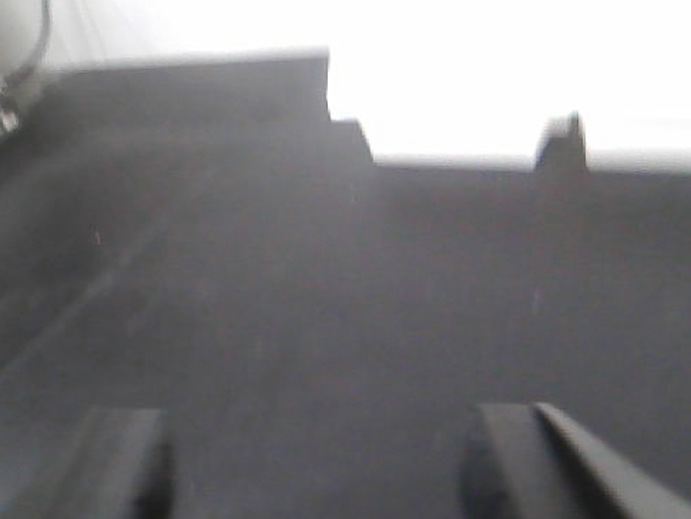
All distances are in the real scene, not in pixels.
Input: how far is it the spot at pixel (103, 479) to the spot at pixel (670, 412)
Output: approximately 28.8 cm
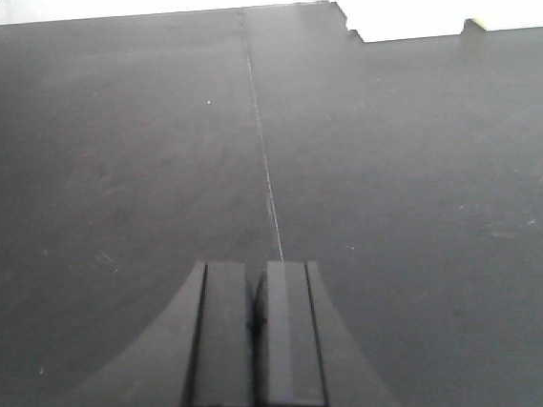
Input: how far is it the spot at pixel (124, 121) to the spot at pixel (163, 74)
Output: approximately 11.5 cm
